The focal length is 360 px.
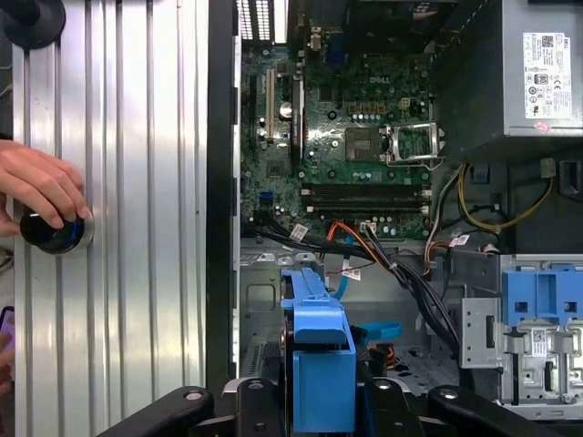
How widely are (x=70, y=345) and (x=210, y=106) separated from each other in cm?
37.0

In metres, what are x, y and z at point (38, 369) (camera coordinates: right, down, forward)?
(-0.319, 0.187, 0.455)

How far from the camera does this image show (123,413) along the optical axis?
0.457 metres

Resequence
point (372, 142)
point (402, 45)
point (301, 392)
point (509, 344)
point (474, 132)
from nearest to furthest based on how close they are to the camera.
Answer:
point (301, 392) < point (509, 344) < point (474, 132) < point (402, 45) < point (372, 142)

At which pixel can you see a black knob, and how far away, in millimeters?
(55, 235), 410 millimeters

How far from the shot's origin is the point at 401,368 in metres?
0.419

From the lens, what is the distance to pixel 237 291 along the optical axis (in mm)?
288

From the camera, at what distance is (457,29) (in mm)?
391

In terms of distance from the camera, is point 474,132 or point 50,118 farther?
point 50,118

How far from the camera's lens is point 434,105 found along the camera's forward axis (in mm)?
456

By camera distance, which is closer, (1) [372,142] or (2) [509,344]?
(2) [509,344]

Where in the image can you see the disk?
(319, 356)

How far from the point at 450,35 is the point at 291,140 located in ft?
0.703

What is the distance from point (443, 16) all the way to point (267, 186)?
25.5 centimetres

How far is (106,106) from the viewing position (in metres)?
0.468

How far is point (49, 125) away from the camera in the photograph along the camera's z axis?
465 millimetres

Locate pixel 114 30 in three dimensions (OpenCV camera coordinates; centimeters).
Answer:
(-23.0, -25.3, 47.1)

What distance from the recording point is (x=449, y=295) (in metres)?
0.390

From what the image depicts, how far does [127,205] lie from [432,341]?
0.422 meters
